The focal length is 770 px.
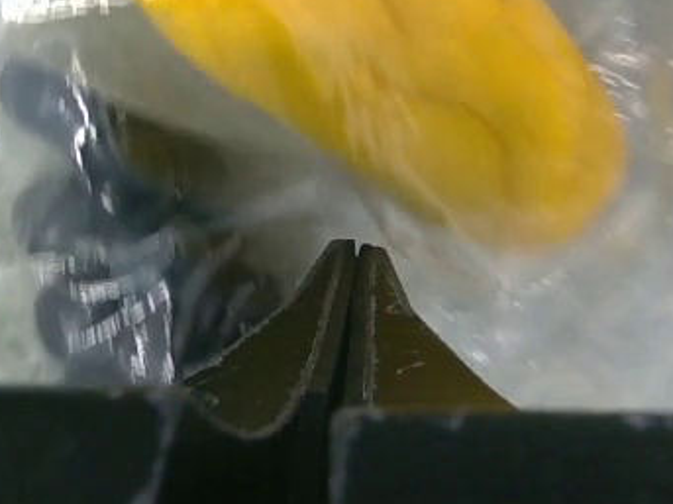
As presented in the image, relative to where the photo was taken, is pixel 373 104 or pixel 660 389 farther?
pixel 660 389

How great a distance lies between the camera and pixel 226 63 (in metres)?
0.14

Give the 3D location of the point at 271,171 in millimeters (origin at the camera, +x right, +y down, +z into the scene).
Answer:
(-15, -19, 183)

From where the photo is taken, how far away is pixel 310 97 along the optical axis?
5.68 inches

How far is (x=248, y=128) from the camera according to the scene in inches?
6.89

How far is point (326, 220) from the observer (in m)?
0.19

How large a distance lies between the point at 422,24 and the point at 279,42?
29 mm

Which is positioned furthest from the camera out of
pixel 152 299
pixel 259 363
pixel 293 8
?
pixel 152 299

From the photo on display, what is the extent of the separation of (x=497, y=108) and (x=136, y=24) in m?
0.07

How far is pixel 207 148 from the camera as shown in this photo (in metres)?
0.18

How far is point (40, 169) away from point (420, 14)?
85 mm

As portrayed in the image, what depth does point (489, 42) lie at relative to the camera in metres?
0.15

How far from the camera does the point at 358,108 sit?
0.15m

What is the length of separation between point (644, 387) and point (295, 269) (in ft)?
0.47

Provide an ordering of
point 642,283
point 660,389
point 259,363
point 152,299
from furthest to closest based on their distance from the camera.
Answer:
point 660,389, point 642,283, point 152,299, point 259,363

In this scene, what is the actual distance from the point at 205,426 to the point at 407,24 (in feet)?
0.39

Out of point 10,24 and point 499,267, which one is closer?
point 10,24

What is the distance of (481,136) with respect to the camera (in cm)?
15.6

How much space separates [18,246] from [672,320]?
0.20 metres

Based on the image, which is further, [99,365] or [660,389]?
[660,389]

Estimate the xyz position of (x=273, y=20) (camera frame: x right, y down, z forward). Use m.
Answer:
(-0.011, -0.042, 0.136)

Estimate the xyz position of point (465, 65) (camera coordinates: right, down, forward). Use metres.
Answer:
(0.026, -0.037, 0.150)

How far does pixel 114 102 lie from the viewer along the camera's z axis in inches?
6.13
